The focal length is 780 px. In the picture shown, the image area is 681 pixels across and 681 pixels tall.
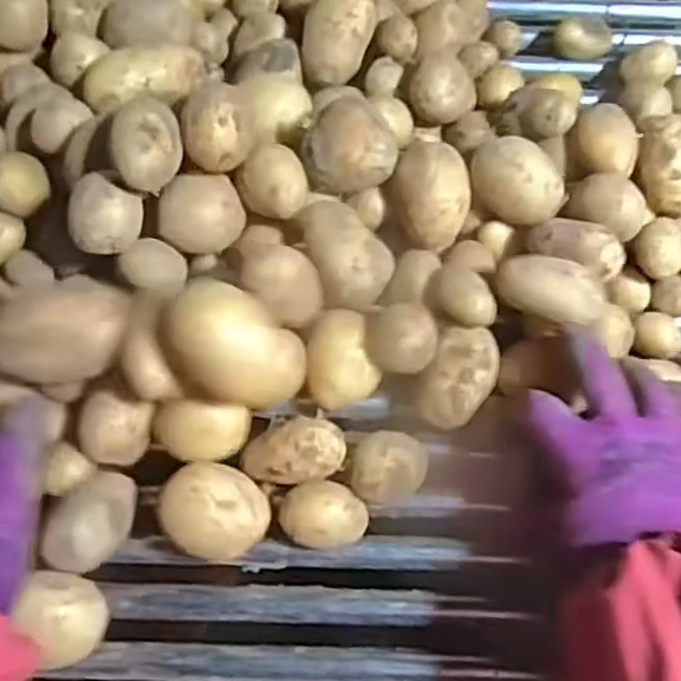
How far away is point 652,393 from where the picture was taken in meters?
0.421

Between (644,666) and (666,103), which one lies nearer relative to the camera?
(644,666)

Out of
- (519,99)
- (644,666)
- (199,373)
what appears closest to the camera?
(644,666)

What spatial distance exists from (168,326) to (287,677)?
0.663ft

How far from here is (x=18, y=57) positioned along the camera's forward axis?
1.825ft

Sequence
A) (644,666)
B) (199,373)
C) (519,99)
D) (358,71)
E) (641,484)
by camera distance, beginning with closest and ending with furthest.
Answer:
(644,666) < (641,484) < (199,373) < (519,99) < (358,71)

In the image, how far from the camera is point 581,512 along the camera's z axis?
1.292ft

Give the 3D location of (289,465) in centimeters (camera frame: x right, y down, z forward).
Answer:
(-2.7, 6.9, 45.3)

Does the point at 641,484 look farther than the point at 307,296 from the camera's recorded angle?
No

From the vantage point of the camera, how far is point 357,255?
0.449m

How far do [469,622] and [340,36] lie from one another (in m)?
0.380

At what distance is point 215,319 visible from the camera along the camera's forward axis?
1.347ft

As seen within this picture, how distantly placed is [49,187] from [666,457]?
15.74 inches

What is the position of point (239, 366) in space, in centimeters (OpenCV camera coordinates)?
(-5.3, 1.3, 43.2)

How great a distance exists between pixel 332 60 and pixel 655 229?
24.3cm

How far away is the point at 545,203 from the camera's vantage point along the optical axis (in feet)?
1.569

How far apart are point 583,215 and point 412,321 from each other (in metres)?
0.130

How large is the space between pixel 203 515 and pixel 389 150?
0.775 ft

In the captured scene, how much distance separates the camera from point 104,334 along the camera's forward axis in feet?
1.454

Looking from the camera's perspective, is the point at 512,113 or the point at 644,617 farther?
the point at 512,113

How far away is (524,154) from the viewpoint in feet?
1.547

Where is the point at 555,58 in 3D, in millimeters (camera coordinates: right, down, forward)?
(171, -224, 593)

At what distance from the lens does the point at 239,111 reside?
1.477 feet
